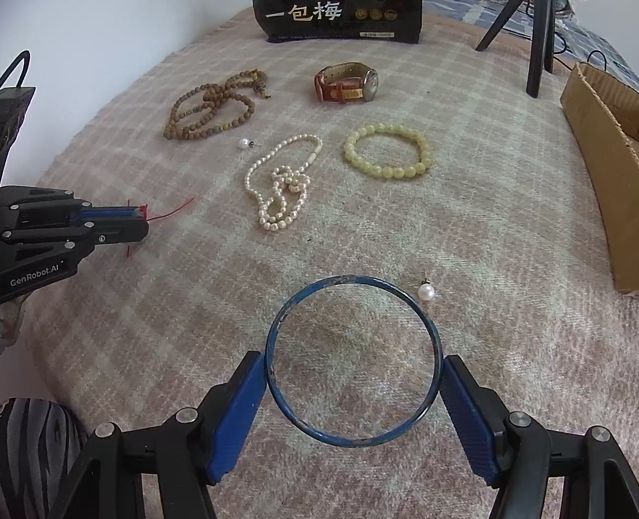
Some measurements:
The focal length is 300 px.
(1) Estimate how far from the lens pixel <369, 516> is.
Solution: Estimated at 9.8 centimeters.
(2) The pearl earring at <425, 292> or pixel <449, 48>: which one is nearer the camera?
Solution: That's the pearl earring at <425, 292>.
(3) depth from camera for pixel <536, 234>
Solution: About 15.2 centimeters from the camera.
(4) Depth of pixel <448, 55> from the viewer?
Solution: 29.3 centimeters, roughly.
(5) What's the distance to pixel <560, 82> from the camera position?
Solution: I'd estimate 26.3 centimeters.
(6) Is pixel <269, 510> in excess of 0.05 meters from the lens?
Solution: yes
